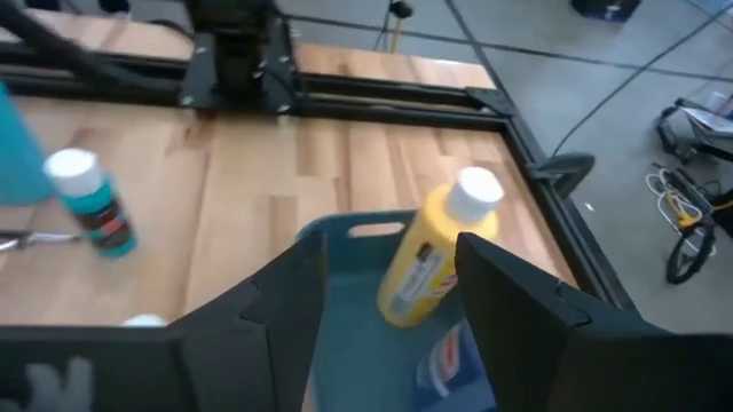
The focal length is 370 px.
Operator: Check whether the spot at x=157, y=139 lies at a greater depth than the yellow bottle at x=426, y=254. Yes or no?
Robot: Yes
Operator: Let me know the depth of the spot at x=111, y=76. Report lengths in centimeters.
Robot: Maybe 40.2 cm.
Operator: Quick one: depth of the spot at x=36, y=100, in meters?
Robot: Around 0.404 m.
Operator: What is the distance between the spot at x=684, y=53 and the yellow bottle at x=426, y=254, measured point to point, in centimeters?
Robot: 450.6 cm
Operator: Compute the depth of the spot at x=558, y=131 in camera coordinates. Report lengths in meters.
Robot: The spot at x=558, y=131 sits about 2.169 m away.
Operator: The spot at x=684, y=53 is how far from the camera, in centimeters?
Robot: Around 336.9 cm.
